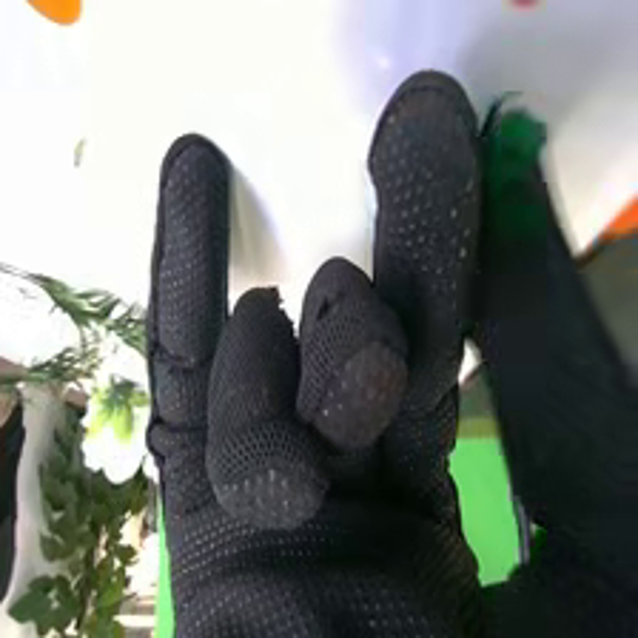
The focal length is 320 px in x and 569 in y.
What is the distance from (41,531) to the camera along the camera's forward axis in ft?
7.713

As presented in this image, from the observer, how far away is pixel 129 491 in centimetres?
261.4

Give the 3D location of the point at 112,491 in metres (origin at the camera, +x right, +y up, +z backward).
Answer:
(-1.642, -0.769, -2.499)

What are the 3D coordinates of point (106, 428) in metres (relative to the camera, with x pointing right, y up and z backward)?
(-0.148, -0.043, -0.219)

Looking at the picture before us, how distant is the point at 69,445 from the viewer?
248.7cm

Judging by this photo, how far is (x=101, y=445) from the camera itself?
8.59 inches

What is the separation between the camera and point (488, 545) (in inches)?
46.52

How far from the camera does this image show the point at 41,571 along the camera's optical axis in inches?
90.59

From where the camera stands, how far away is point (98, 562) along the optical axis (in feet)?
8.315

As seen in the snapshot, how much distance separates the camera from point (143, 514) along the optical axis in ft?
9.152

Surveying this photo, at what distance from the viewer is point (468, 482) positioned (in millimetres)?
1219
